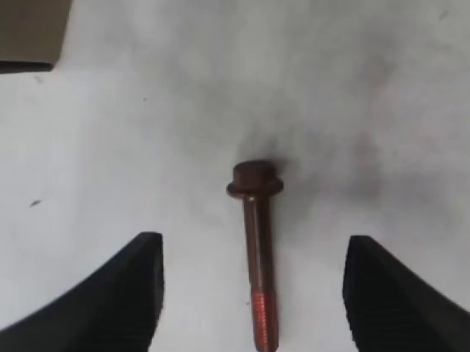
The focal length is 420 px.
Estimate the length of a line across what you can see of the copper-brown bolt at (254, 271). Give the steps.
Actual size ≈ 7.3 cm
Opposite edges: (254, 161), (254, 340)
Size in the image = 340 - 161 = 179 px
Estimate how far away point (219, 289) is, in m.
0.172
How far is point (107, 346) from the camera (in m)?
0.079
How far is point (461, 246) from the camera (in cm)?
15.1
